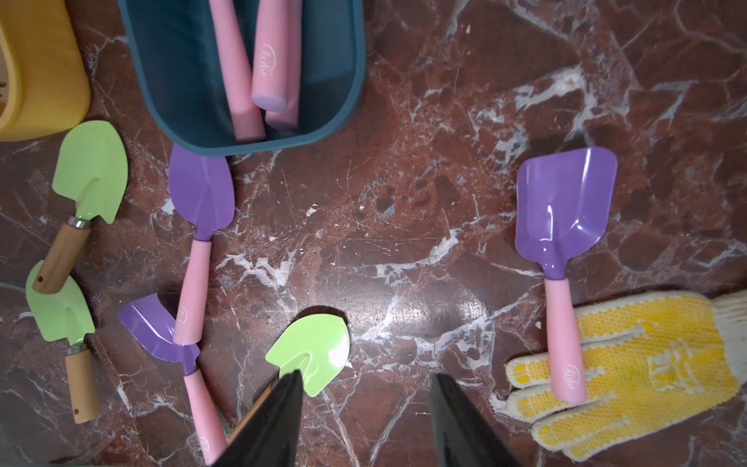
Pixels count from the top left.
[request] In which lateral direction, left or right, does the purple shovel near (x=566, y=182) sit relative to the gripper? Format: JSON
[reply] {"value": "right"}
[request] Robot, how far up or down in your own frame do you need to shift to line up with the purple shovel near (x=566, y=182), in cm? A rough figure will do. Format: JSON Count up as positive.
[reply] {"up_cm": 3}
